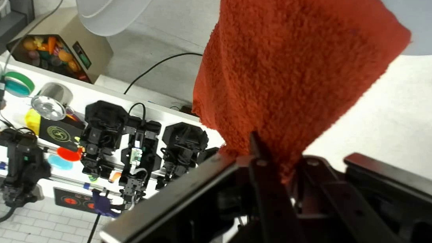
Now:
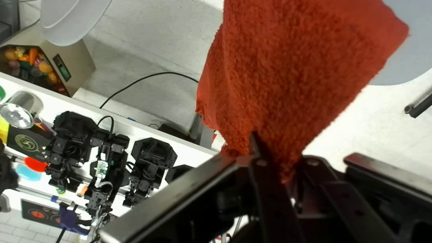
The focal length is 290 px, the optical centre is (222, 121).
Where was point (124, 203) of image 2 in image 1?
[157, 188]
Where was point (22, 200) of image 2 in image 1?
[55, 188]
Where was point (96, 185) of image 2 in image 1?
[132, 172]
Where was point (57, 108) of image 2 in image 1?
[87, 97]
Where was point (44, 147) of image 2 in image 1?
[77, 137]
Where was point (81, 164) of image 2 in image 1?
[113, 152]
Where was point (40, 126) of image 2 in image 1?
[71, 116]
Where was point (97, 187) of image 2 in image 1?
[132, 174]
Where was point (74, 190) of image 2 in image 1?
[107, 177]
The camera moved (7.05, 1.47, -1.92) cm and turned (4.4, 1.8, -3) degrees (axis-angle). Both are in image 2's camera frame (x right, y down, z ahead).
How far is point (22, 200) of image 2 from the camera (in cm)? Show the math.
Match in image 1: (55, 188)
Lens distortion: small
Without the rotation = (55, 188) rotated by (-4.4, -1.8, 3) degrees = (35, 204)
Shift in x = 35 - 22 = 13 px
Pixels from centre = 35 - 222 = -187 px
Depth = (focal length × move right - pixels from centre × move ahead) / shift = (290 × 7.05 - (-187) × (-1.92)) / 13 = (2044.5 - 359.04) / 13 = 1685.46 / 13 = 129.7 cm
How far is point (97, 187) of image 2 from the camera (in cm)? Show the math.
Match in image 1: (132, 174)
Lens distortion: small
Without the rotation = (132, 174) rotated by (-4.4, -1.8, 3) degrees = (117, 193)
Shift in x = 117 - 97 = 20 px
Pixels from centre = 117 - 222 = -105 px
Depth = (focal length × move right - pixels from centre × move ahead) / shift = (290 × 7.05 - (-105) × (-1.92)) / 20 = (2044.5 - 201.6) / 20 = 1842.9 / 20 = 92.1 cm
